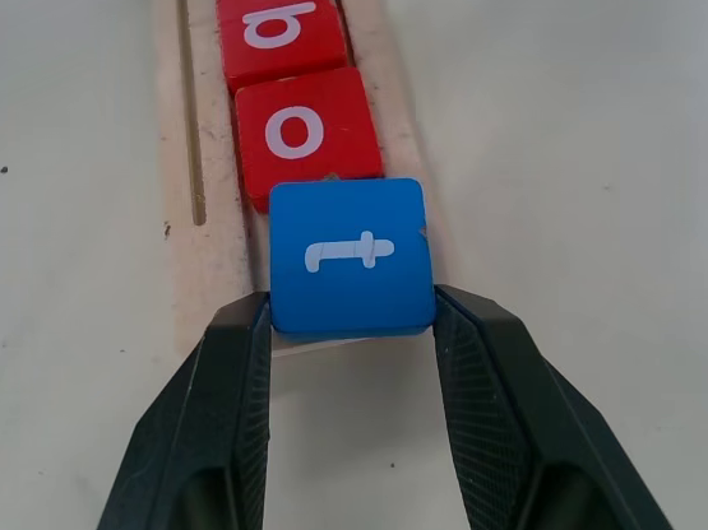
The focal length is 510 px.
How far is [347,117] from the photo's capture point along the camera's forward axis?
0.392 ft

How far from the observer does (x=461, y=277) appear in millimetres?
123

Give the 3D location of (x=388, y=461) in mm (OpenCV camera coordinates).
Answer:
(7, 42, 107)

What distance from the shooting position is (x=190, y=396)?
0.065 meters

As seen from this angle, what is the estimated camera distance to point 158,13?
0.479 feet

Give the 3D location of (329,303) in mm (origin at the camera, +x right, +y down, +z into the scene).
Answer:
(-5, 7, 94)

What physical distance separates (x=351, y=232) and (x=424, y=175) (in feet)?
0.129

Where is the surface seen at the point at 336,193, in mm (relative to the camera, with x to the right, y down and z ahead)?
(-4, -15, 104)

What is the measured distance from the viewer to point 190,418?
0.205 feet

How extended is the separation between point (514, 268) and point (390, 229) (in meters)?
0.041

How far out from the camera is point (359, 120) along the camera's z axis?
0.119 m

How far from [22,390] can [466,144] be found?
5.28 inches

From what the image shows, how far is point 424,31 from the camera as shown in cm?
14.6

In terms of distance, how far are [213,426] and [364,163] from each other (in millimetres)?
72

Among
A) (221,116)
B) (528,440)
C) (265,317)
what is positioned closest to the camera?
(528,440)

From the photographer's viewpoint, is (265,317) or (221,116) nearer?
(265,317)

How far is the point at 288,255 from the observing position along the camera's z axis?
9.7cm

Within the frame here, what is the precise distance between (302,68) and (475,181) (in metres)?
0.052

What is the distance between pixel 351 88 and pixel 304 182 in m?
0.032

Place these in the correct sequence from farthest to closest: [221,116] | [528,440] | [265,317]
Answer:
[221,116]
[265,317]
[528,440]

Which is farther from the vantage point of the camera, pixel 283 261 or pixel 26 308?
pixel 26 308

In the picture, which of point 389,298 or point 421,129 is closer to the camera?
point 389,298

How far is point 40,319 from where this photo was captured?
0.432 ft
